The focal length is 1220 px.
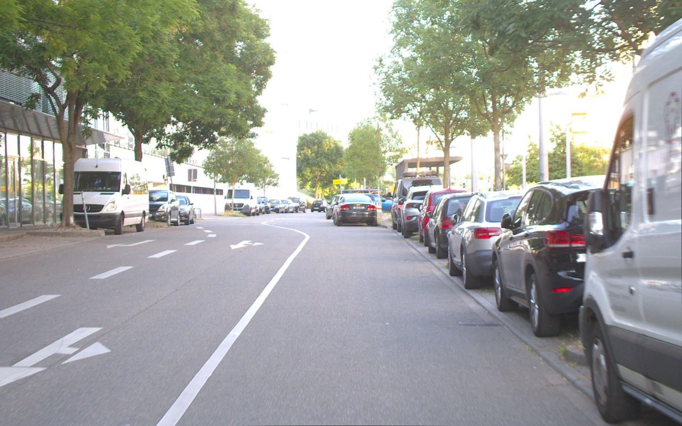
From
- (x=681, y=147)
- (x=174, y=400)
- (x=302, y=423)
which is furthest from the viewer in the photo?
(x=174, y=400)

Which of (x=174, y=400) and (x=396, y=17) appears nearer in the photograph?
(x=174, y=400)

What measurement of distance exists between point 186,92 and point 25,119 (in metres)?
8.77

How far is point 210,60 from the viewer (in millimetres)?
37361

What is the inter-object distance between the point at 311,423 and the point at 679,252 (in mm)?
2979

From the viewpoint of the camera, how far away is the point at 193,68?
122ft

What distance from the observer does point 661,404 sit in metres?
6.81

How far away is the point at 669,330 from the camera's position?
6375 mm

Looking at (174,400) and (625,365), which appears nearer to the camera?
(625,365)

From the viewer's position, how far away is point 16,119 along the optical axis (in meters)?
44.5

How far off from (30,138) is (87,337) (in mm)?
34853

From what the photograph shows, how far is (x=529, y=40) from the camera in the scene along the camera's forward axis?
33.1ft

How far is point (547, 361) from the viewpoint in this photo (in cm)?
1128

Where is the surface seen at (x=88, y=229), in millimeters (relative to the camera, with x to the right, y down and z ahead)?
(-7462, 609, 36268)

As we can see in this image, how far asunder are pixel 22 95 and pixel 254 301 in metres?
30.4

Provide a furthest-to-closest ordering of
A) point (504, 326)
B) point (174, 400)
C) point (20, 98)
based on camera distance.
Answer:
point (20, 98) > point (504, 326) > point (174, 400)

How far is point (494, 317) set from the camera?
14.9 meters

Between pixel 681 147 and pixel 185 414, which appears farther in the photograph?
pixel 185 414

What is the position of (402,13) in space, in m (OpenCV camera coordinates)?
(1.91, -5.76, 36.11)

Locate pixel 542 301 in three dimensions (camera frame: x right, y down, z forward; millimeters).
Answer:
(2094, 948, 12500)

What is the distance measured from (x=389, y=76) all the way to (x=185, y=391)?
2669 cm

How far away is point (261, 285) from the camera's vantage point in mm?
19211

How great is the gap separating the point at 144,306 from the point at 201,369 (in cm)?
549
